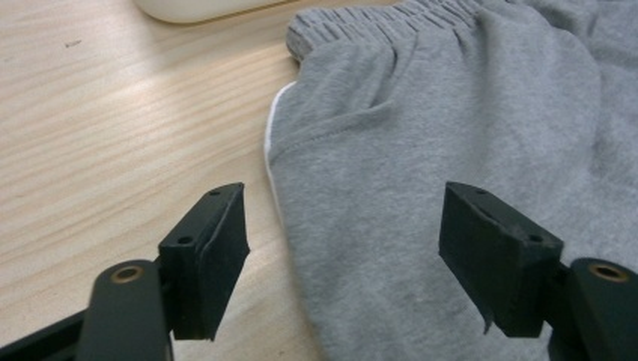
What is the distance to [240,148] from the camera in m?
0.162

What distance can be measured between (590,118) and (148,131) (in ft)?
0.810

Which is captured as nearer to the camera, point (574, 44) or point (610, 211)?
point (610, 211)

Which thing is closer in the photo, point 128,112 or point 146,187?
point 146,187

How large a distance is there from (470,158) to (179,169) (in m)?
0.144

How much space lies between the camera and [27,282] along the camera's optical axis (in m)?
0.123

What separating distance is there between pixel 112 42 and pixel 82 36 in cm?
1.9

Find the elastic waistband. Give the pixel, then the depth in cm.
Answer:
(376, 26), 21.5 cm

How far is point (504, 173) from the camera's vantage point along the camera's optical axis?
0.160 meters

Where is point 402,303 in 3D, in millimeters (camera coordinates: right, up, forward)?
(31, -44, 117)

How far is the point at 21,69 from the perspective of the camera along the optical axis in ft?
0.582

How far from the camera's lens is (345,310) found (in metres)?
0.112

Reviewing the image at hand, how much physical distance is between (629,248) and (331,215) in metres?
0.131

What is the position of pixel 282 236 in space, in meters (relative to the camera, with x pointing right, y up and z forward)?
(-0.014, -0.023, 0.134)

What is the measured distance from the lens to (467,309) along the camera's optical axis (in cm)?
11.5

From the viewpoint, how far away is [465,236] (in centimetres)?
8.3

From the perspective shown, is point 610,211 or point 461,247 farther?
point 610,211

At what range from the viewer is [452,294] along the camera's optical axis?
0.118 metres
